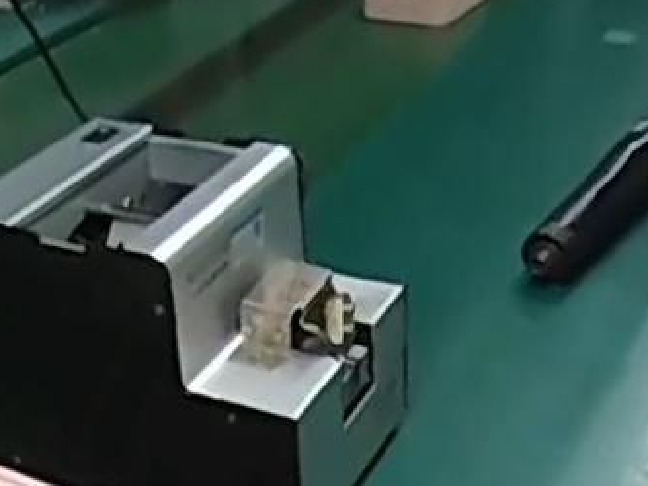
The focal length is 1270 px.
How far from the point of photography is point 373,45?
1.400 meters

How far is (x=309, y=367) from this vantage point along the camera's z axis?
565mm

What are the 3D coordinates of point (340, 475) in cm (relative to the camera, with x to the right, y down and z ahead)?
(0.7, 10.5, 57.0)

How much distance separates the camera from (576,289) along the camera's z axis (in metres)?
0.795

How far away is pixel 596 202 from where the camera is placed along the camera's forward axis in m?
0.817

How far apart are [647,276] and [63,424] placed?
39.6 centimetres

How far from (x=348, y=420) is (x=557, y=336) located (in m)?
0.242

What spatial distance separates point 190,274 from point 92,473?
124 millimetres

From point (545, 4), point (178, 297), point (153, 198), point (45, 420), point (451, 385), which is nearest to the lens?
point (178, 297)

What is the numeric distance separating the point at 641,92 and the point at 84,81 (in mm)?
616

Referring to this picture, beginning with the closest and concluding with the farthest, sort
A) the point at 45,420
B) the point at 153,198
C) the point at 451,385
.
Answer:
1. the point at 45,420
2. the point at 153,198
3. the point at 451,385

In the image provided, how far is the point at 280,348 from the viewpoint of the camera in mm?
568

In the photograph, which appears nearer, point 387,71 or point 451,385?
point 451,385

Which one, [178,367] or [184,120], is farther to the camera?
[184,120]

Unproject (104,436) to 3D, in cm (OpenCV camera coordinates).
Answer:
(-10.2, 9.0, 58.7)

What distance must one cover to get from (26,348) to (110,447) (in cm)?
6.1

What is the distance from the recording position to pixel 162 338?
543 millimetres

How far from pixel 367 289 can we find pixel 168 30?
100.2 cm

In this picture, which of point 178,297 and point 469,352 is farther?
point 469,352

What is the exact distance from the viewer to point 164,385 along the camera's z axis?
0.557 m

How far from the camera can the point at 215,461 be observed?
0.563 metres

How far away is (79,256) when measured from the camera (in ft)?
1.788

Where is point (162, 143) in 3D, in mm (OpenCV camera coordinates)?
(-81, -50, 639)
